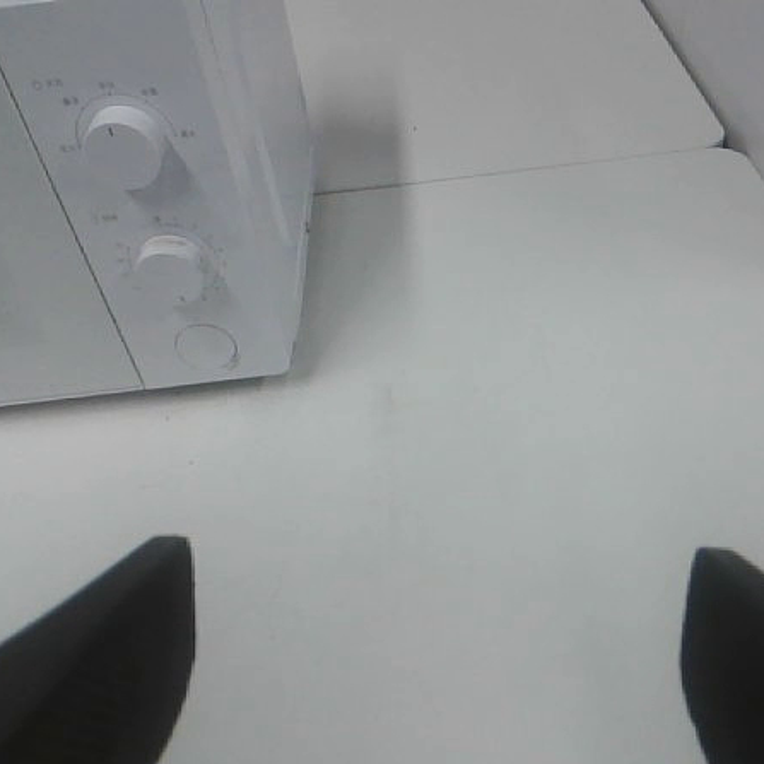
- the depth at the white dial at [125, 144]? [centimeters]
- Around 40.8 cm.
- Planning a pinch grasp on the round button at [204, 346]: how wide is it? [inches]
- Approximately 1.4 in.
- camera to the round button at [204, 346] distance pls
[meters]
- Roughly 0.512 m.
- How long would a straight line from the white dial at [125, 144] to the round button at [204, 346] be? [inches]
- Somewhere around 5.5 in.
